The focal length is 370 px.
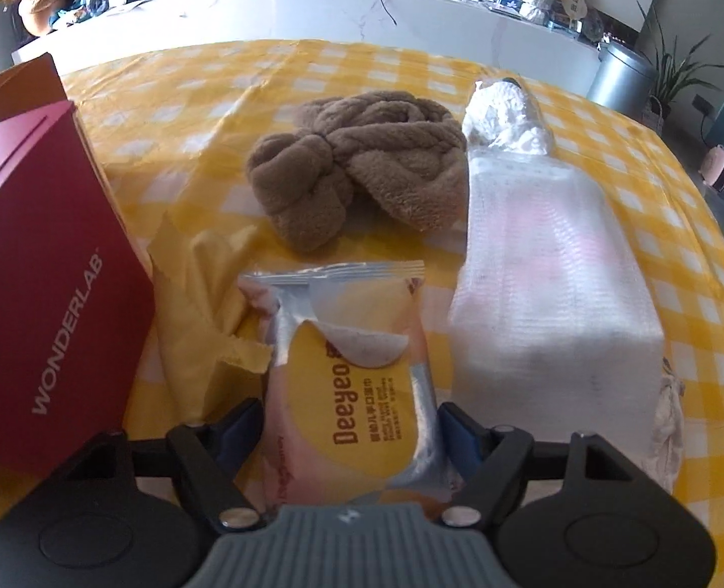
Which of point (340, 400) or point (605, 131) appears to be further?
point (605, 131)

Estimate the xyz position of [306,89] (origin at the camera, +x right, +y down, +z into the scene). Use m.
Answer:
(-0.050, -0.191, 0.311)

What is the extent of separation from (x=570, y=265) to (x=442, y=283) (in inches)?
3.00

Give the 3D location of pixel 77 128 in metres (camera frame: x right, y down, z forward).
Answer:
(-0.098, -0.060, 0.094)

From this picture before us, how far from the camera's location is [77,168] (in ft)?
0.325

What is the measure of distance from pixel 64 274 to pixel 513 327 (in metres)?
0.168

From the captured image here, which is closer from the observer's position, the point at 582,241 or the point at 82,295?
the point at 82,295

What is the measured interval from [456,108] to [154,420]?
0.340 m

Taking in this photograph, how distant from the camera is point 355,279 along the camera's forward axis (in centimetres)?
12.7

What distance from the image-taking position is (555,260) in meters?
0.140

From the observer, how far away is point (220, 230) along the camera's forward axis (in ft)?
0.682

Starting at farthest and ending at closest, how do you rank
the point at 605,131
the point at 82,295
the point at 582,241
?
the point at 605,131
the point at 582,241
the point at 82,295

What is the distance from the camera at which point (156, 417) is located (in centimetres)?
14.4

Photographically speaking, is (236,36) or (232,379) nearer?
(232,379)

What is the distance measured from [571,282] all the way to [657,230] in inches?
9.19

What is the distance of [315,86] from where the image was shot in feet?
1.034

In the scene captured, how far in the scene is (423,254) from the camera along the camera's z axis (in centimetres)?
21.0

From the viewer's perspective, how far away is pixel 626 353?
119 mm

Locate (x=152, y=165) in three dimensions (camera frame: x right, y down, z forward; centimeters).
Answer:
(-15.5, -9.9, 23.9)

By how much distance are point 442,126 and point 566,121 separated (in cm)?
25.2

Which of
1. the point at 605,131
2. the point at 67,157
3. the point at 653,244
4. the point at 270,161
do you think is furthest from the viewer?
the point at 605,131

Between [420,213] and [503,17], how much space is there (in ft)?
5.053

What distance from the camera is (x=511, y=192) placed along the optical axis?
6.17 inches
